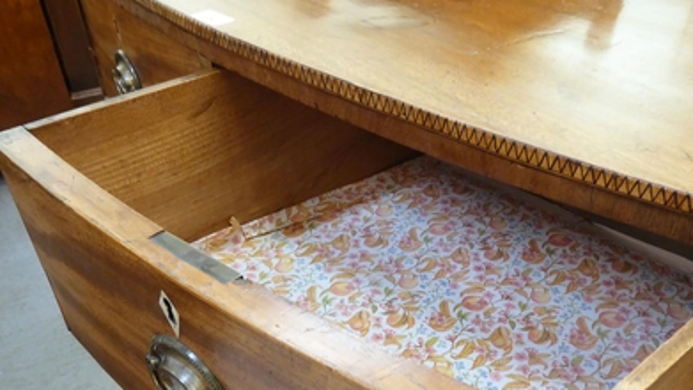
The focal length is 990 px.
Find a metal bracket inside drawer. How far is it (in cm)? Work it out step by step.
Position in the image: (195, 257)
Opposite edges: (155, 234), (236, 279)
Size in pixels = √((236 - 155)² + (279 - 234)²) = 93 px
Actual size ≈ 6.0 cm
Depth = focal length × actual size / size in pixels = 990 × 6.0 / 93 = 63.9 cm
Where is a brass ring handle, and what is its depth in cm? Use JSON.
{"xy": [190, 387], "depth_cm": 65.5}
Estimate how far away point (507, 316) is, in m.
0.826
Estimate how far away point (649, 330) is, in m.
0.793
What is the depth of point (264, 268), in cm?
90.3
